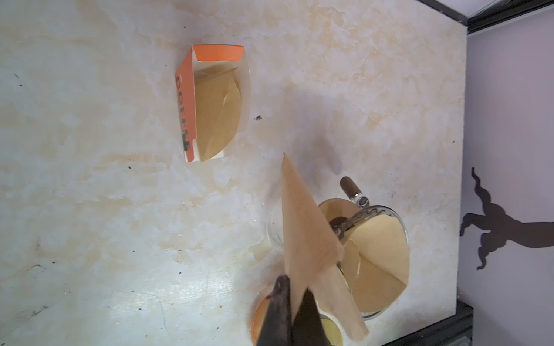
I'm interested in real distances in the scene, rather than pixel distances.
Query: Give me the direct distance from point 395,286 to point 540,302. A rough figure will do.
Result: 568 millimetres.
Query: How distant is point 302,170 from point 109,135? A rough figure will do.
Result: 275 millimetres.
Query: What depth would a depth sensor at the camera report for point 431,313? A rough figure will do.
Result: 607 millimetres.
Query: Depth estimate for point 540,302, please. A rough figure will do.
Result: 559 millimetres.
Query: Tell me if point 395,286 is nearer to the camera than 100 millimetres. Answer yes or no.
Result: No.
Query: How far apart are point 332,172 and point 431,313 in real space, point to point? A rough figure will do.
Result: 443 millimetres.
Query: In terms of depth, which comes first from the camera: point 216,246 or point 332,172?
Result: Point 216,246.
